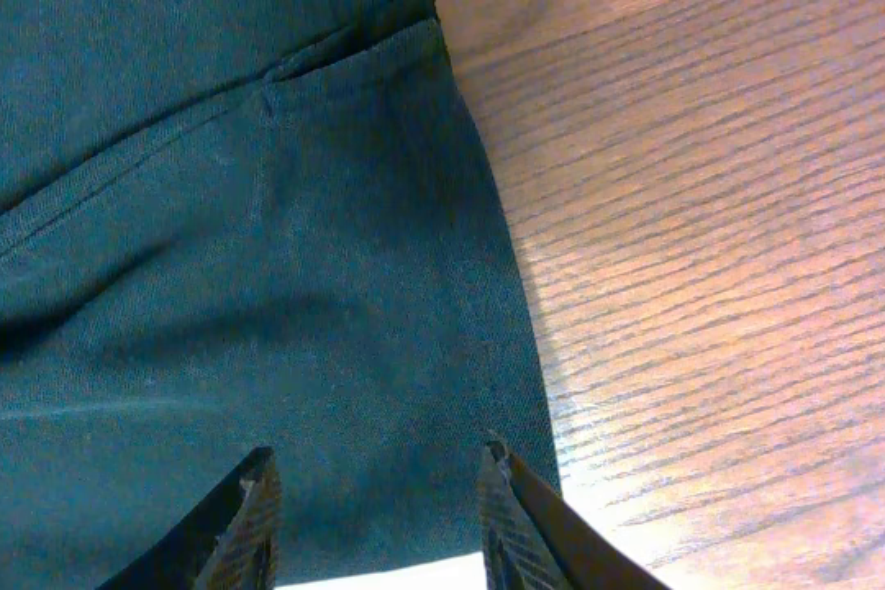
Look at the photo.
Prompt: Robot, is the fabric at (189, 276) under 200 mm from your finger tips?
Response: Yes

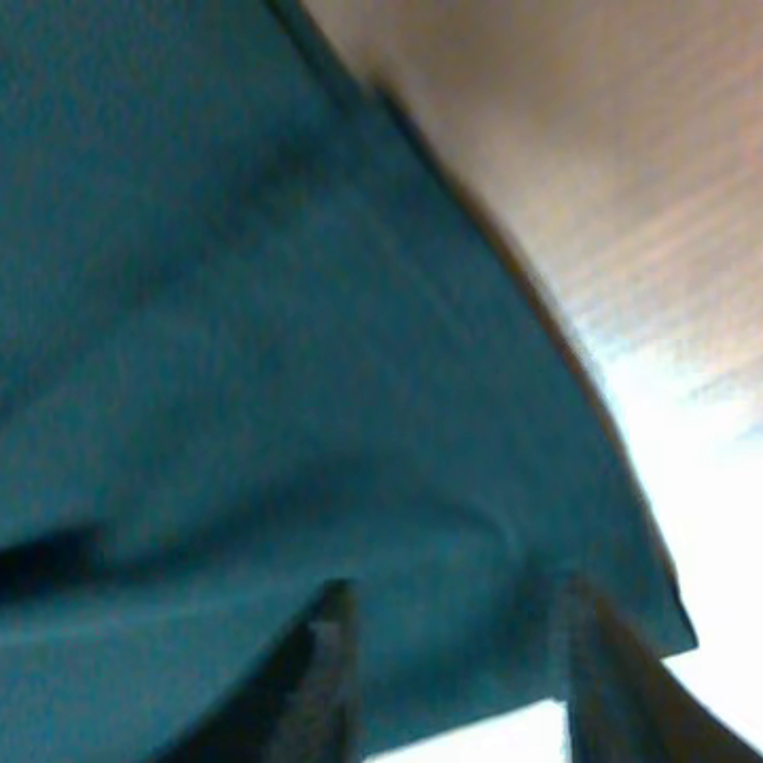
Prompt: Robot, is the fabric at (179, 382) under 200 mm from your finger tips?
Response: Yes

